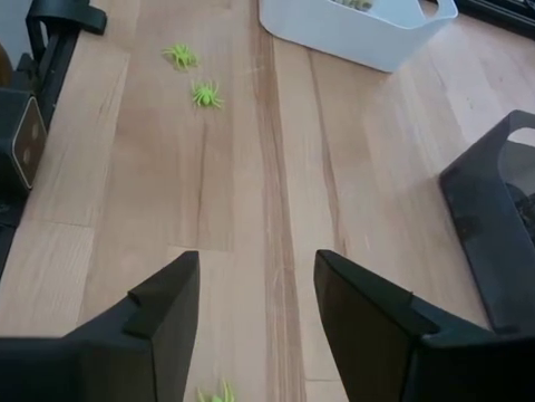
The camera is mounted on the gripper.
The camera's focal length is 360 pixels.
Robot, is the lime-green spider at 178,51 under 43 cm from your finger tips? Yes
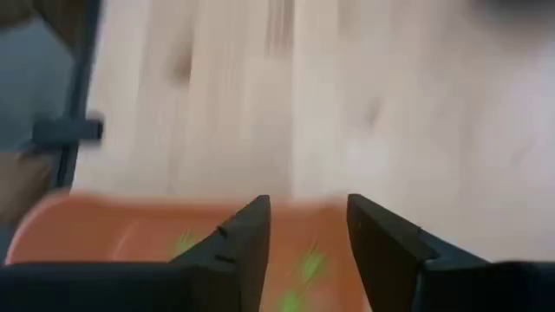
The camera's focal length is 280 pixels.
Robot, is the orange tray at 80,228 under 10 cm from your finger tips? No
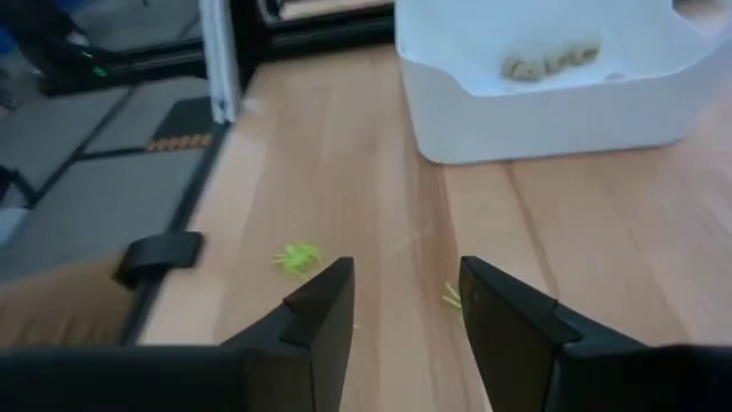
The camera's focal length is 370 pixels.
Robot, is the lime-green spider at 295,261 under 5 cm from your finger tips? No
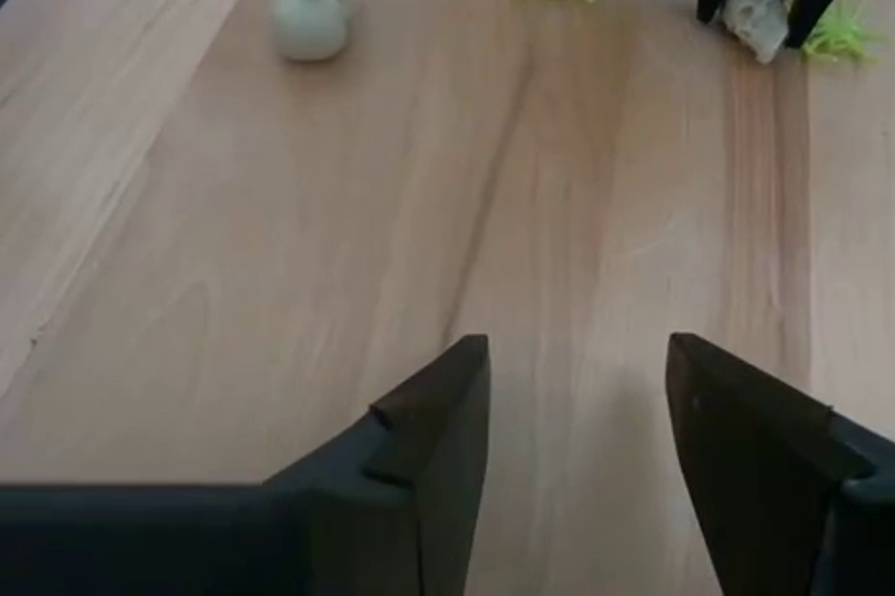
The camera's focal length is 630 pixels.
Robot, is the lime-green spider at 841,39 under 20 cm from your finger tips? Yes
